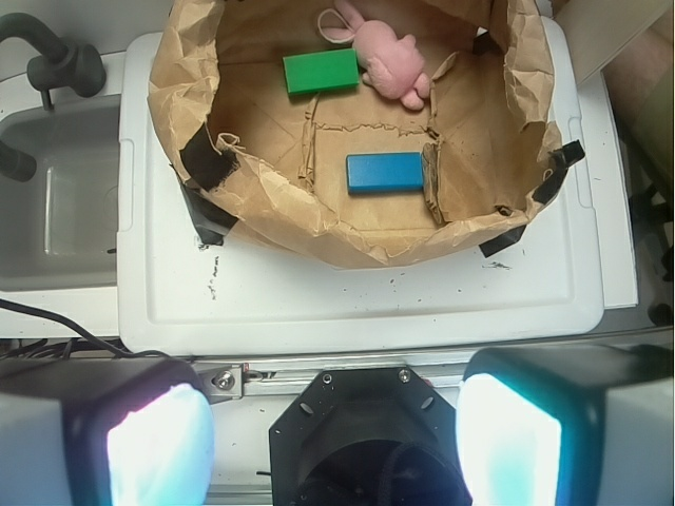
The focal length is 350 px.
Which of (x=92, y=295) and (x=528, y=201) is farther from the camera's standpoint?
(x=92, y=295)

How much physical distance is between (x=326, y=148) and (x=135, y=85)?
0.624 ft

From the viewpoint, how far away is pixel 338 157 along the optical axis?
30.0 cm

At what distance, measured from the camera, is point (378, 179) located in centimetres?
28.4

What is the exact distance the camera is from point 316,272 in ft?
0.959

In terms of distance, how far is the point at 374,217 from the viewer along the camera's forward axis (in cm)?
29.4

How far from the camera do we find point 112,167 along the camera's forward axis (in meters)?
0.315

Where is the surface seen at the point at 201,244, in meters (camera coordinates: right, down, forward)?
(-0.102, -0.012, 0.298)

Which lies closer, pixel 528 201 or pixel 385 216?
pixel 528 201

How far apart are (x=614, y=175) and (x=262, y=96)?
327 millimetres

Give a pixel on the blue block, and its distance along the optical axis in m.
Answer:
[384, 172], 0.285 m

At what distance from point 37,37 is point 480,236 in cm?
35.7

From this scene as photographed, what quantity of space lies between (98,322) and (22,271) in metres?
0.101

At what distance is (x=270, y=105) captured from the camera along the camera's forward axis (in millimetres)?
304

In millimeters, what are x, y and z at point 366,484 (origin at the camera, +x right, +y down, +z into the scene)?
(28, 139, 207)

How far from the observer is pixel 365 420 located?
232mm

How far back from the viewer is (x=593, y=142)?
29.8 centimetres
